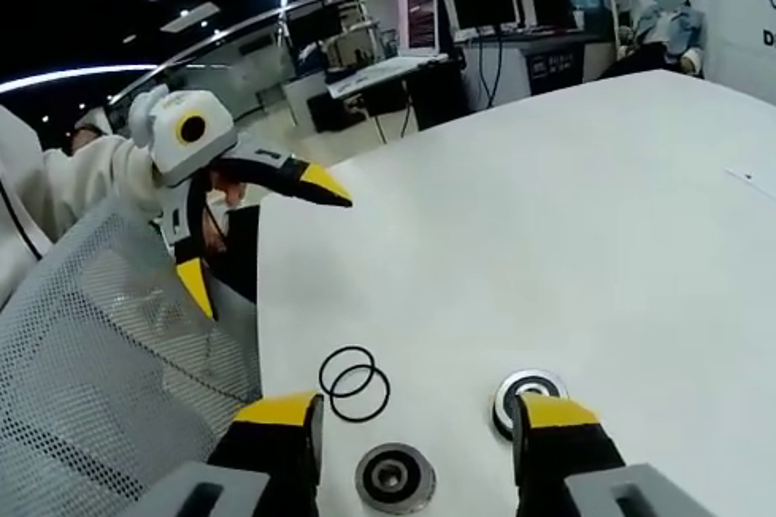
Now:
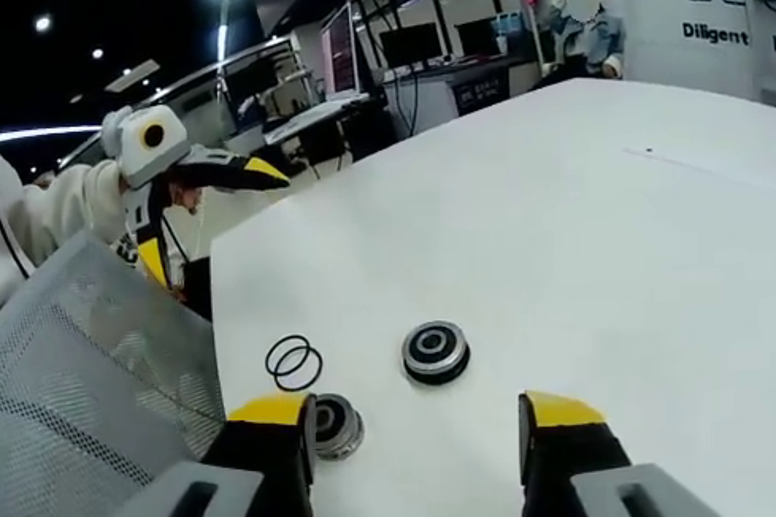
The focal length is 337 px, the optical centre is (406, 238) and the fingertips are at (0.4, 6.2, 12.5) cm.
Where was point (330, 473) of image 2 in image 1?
out of view
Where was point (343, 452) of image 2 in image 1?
[410, 511]
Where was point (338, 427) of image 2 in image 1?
[412, 489]
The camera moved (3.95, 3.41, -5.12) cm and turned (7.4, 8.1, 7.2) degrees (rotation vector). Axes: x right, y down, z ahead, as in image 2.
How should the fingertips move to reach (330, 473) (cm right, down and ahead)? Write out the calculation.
Same point in image 1: out of view, so can't triangulate
Depth ≈ 16.0 cm
Right of the camera ≈ -4.5 cm
Down from the camera ≈ 13.9 cm
Offset = (right, down, depth) - fingertips = (-4.5, 13.9, 16.0) - (0.4, 6.2, 12.5) = (-4.9, 7.7, 3.5) cm
Is that point where the fingertips would close? no
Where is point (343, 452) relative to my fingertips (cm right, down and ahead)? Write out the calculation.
Same point in image 1: (410, 511)
Lens distortion: too large to triangulate
Depth ≈ 16.6 cm
Right of the camera ≈ -3.7 cm
Down from the camera ≈ 12.6 cm
Offset = (right, down, depth) - fingertips = (-3.7, 12.6, 16.6) - (0.4, 6.2, 12.5) = (-4.1, 6.4, 4.1) cm
Is that point where the fingertips would close? no
